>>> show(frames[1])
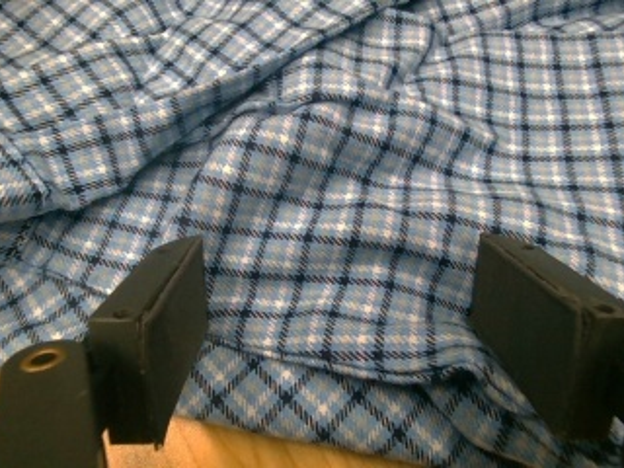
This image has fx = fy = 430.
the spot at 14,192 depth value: 126 millimetres
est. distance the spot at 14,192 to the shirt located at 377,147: 112 millimetres
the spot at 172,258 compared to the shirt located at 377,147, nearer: The spot at 172,258
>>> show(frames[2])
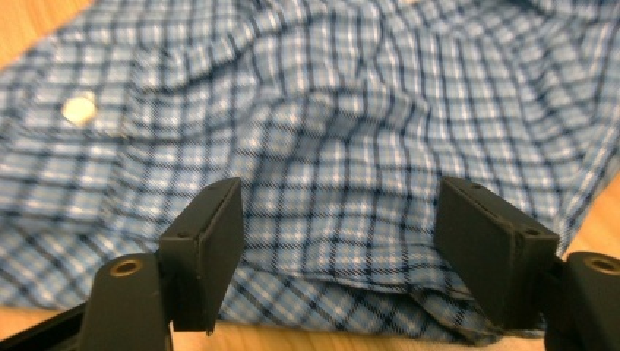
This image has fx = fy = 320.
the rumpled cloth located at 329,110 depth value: 128 millimetres
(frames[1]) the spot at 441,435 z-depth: 101 millimetres
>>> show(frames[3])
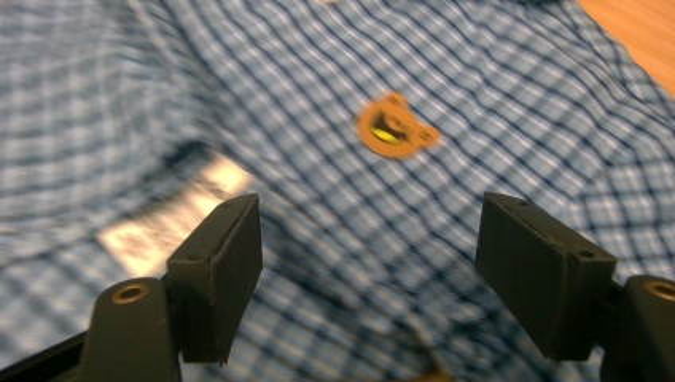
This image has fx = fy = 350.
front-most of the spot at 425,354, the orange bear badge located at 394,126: The spot at 425,354
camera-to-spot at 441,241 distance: 120 millimetres
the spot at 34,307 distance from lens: 108 millimetres
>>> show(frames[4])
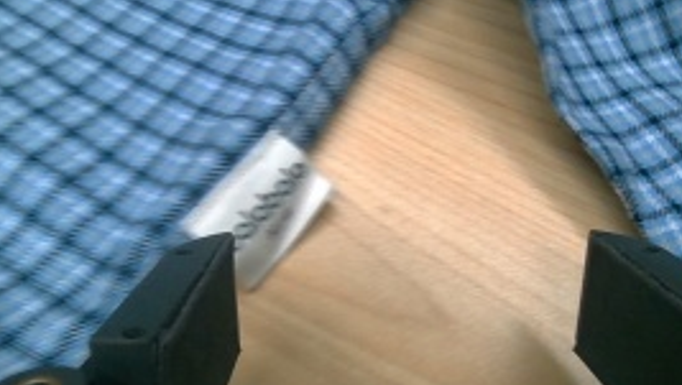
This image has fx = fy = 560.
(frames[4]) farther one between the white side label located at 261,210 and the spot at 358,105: The spot at 358,105
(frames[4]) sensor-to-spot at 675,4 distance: 150 millimetres
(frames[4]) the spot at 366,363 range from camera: 121 millimetres
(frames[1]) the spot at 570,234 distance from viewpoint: 127 millimetres
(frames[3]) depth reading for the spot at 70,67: 150 millimetres
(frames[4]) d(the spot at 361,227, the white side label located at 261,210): 25 millimetres
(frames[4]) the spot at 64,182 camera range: 145 millimetres
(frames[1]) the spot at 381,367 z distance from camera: 97 millimetres
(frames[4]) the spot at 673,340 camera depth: 71 millimetres
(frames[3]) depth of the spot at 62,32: 157 millimetres
